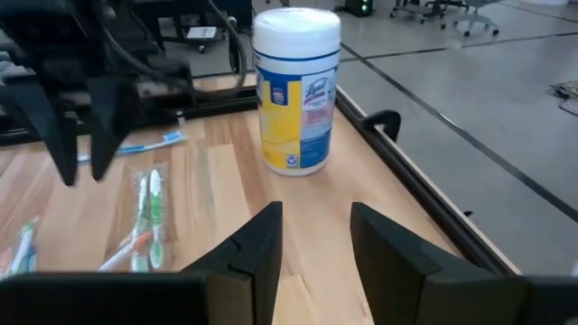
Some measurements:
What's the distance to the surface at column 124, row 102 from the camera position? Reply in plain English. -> The camera sees the surface at column 124, row 102 at a depth of 246 mm.
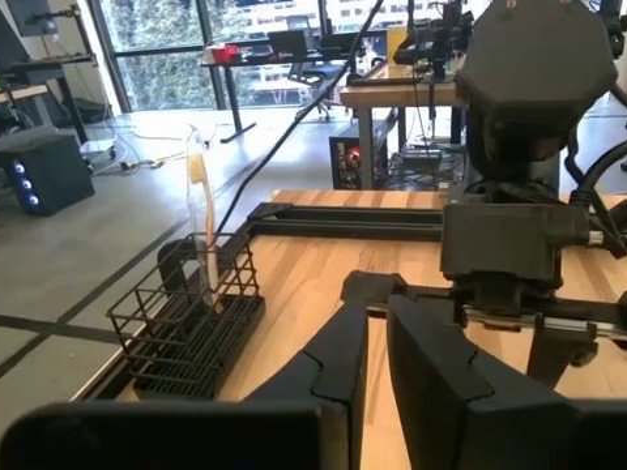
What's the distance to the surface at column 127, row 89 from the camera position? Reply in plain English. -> The camera sees the surface at column 127, row 89 at a depth of 5246 mm.
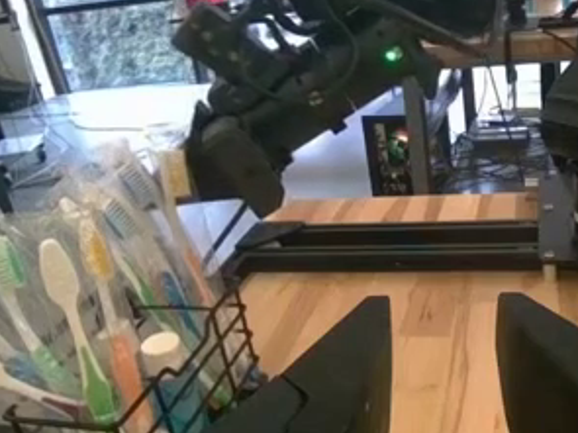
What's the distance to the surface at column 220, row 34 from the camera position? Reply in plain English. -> The camera sees the surface at column 220, row 34 at a depth of 386 mm.
